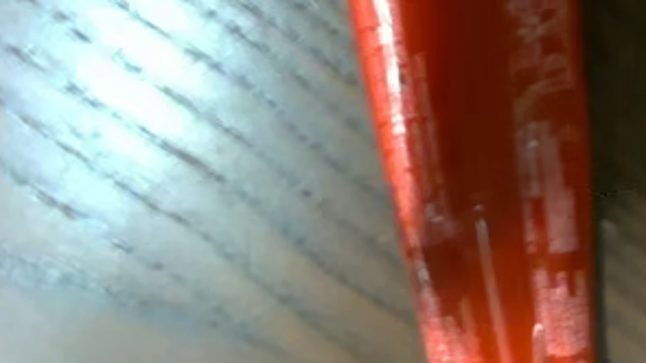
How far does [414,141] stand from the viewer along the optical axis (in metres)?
0.092

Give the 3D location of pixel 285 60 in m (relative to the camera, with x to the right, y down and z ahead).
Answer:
(-0.005, -0.017, 0.104)

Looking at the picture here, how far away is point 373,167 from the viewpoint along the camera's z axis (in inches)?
4.37

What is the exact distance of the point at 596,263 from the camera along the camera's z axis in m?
0.115

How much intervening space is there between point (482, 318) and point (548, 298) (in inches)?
0.41

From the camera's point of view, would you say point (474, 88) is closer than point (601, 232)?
Yes

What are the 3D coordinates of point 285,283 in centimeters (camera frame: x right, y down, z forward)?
(-0.6, 1.8, 12.5)

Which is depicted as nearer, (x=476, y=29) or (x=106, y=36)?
(x=476, y=29)

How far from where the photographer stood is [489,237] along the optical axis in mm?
98

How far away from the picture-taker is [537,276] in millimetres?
101

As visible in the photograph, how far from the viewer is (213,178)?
0.380 ft

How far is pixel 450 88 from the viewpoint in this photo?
0.088 meters

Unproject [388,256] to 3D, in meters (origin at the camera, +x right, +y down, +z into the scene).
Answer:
(0.011, 0.013, 0.119)

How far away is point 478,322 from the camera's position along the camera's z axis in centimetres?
10.5

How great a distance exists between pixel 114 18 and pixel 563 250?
7.2cm

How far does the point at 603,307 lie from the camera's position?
119 mm

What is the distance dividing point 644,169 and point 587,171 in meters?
0.014

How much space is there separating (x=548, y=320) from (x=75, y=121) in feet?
0.256

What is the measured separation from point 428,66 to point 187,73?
3.8 cm

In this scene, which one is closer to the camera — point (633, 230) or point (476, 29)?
point (476, 29)
